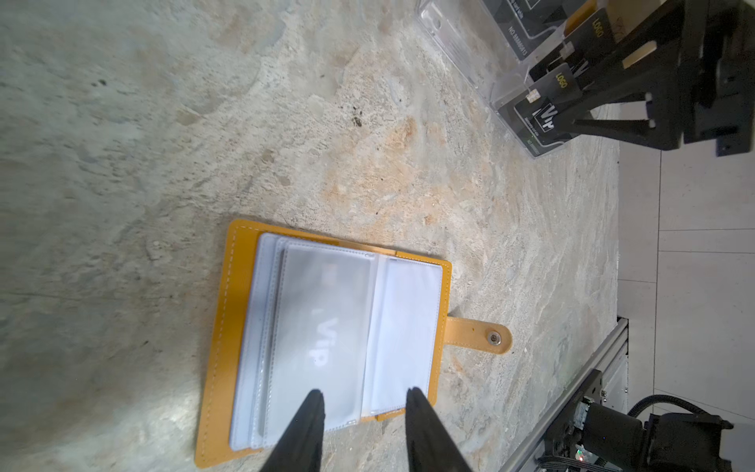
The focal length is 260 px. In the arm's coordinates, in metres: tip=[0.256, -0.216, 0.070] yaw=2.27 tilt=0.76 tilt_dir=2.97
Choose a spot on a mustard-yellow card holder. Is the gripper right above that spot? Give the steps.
Mustard-yellow card holder: pixel (228, 327)
Going straight down, the gripper lands at: (305, 349)
Error right in the image ~ -0.036 m
Error up in the image ~ 0.017 m
Image right, in the arm's axes = (cos(yaw), sin(yaw)) = (cos(2.27), sin(2.27)) = (-0.644, 0.765)
Image up, in the arm's axes = (-sin(yaw), cos(yaw)) = (-0.765, -0.644)
Move = error right * image right + error up * image up = -0.036 * (-0.644, 0.765) + 0.017 * (-0.765, -0.644) = (0.010, -0.038) m
Target = tip + move = (0.256, -0.216) + (0.010, -0.038) = (0.266, -0.254) m
Length of the move = sqrt(0.010**2 + (-0.038)**2) = 0.039 m
Lined up (within 0.02 m)? 0.039 >= 0.02, so no
